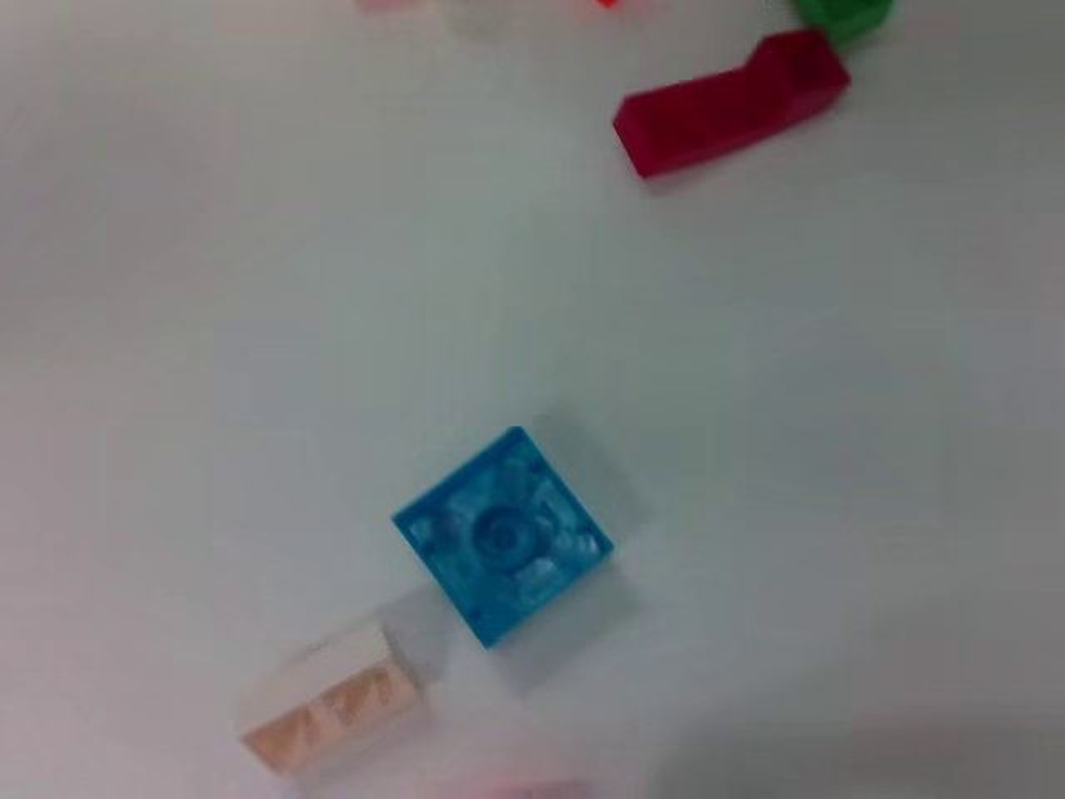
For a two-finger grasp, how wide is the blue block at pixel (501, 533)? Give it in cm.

3.0

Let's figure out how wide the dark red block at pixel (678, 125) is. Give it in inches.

0.6

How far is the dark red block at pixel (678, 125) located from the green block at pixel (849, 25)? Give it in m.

0.044

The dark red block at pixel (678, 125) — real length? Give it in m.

0.049

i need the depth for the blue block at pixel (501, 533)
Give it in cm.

19.0

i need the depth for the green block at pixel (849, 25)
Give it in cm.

21.8

